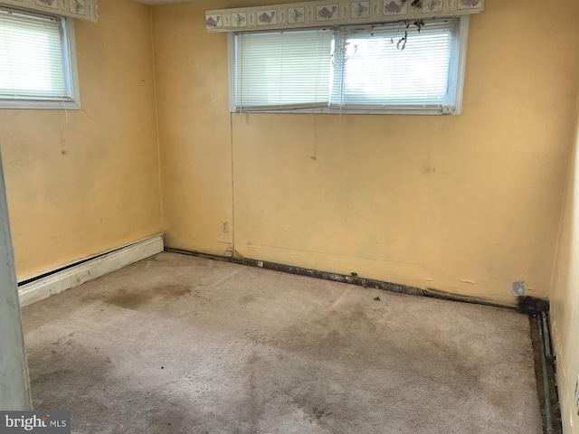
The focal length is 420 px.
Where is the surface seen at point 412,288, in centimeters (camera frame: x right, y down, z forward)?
(99, 58, 344)

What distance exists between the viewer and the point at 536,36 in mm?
2758

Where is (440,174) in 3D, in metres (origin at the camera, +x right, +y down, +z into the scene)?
(1.13, -0.32, 3.18)

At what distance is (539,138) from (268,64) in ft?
6.99

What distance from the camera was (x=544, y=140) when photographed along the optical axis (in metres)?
2.86

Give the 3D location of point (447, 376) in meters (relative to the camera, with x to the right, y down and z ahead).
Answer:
(0.86, 0.87, 2.32)

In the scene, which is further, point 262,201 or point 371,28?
point 262,201

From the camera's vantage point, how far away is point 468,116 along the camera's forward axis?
302cm

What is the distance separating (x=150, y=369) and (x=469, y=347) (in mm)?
1907

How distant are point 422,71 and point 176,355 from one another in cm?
255

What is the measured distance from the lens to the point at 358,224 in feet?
11.6

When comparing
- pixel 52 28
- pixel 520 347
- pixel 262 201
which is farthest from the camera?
pixel 262 201

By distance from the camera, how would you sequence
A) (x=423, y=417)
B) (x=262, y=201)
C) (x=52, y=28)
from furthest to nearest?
(x=262, y=201) > (x=52, y=28) > (x=423, y=417)

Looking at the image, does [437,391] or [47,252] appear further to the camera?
[47,252]

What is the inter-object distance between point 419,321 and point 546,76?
6.02ft

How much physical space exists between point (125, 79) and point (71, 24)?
627mm

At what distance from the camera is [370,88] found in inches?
128

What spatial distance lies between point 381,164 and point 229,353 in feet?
6.01

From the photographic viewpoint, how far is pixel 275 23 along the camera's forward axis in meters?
3.36

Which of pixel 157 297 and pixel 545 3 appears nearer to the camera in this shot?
pixel 545 3

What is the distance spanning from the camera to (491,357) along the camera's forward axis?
2514 mm

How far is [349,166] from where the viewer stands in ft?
11.3

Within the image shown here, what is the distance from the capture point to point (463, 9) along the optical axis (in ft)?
9.18
